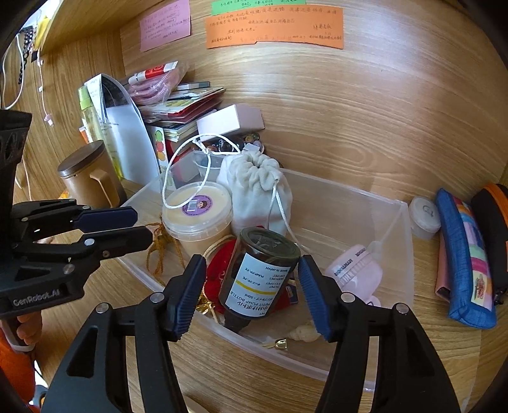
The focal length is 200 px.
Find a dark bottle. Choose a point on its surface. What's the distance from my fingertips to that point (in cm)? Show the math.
Where the fingertips would meet: at (252, 265), depth ≈ 12.9 cm
Dark bottle: at (263, 260), depth ≈ 10.2 cm
Ahead = object depth − fingertip depth = 10.2 − 12.9 = -2.7 cm
Right of the fingertips ≈ 0.6 cm
Down from the fingertips ≈ -1.0 cm
Total distance = √(ahead² + right² + down²) = √((-2.7)² + 0.6² + (-1.0)²) = 2.9 cm
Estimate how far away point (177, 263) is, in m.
0.205
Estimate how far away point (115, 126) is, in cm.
26.8
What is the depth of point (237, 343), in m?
0.084
